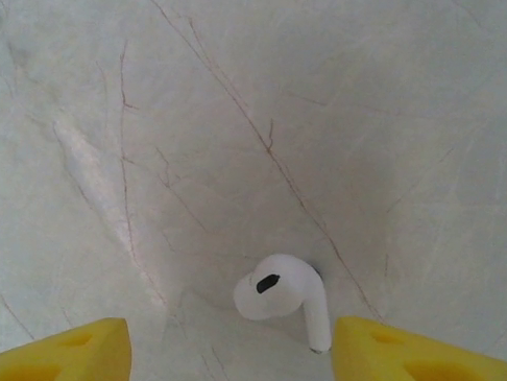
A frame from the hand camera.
1. How far to the left or right of where the gripper is pointing is the white earbud? Answer in a sentence.
Seen from the wrist camera, the white earbud is offset from the fingertips by 1.4 cm to the right.
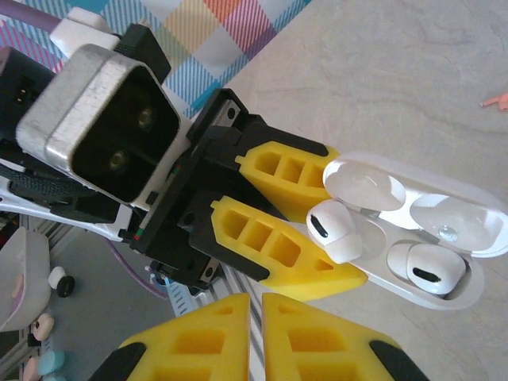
2. How far to the left or right of where the gripper is pointing is the white charging case at pixel column 478, row 278? Answer in a sentence.
Seen from the wrist camera, the white charging case at pixel column 478, row 278 is offset from the fingertips by 7.1 cm to the right.
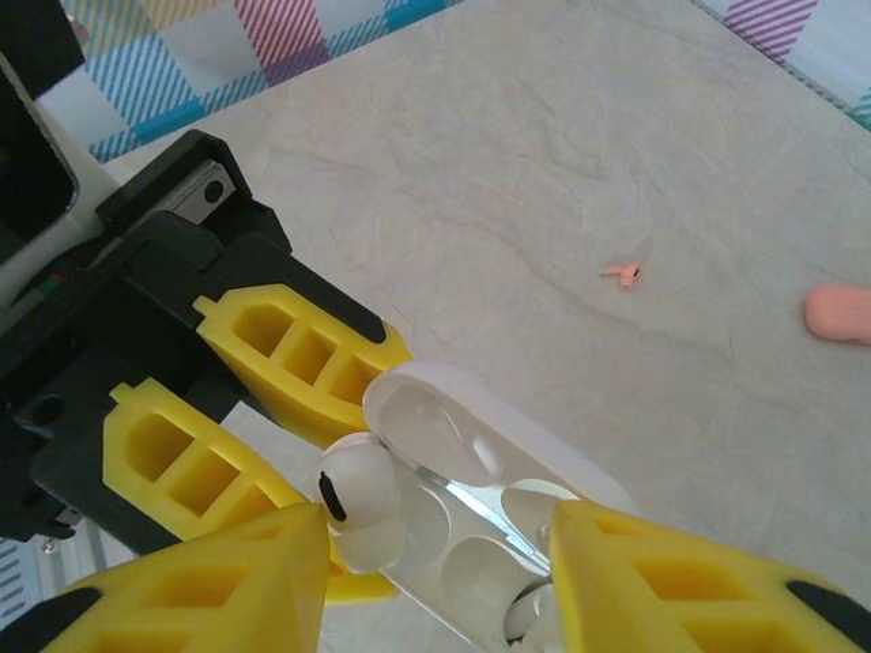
3. How far to the left or right of where the gripper is pointing is the white earbud at pixel column 361, row 497? Answer in a sentence.
Seen from the wrist camera, the white earbud at pixel column 361, row 497 is offset from the fingertips by 1.3 cm to the left.
